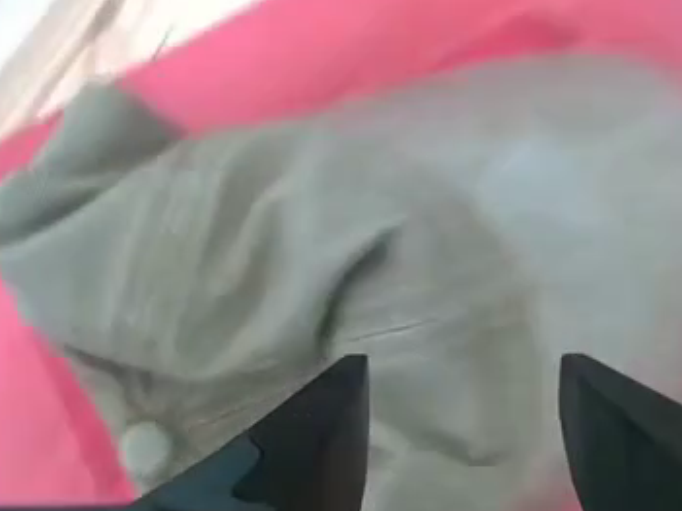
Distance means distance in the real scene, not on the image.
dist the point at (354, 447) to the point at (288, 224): 112mm
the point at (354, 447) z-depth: 89mm
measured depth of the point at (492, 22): 242mm
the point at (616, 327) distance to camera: 183mm
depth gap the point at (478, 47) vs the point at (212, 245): 48mm
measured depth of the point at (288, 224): 194mm
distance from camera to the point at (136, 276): 195mm
